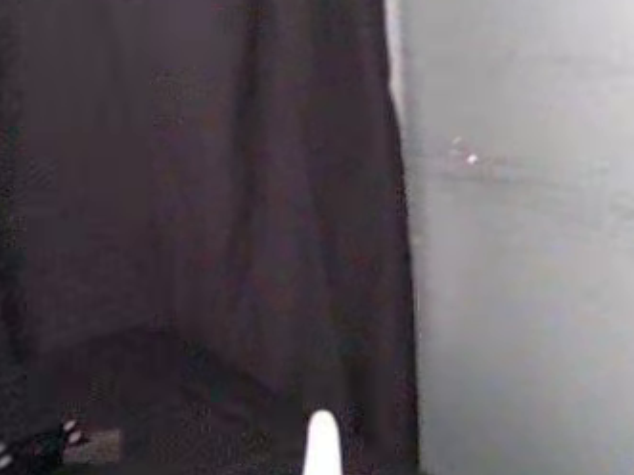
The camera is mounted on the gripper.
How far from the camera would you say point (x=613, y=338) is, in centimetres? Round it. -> 79 cm.
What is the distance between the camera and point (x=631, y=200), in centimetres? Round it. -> 74 cm.
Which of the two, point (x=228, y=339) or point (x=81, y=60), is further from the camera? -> Point (x=228, y=339).
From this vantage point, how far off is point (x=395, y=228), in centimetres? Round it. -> 92 cm.
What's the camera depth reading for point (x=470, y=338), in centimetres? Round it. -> 94 cm.
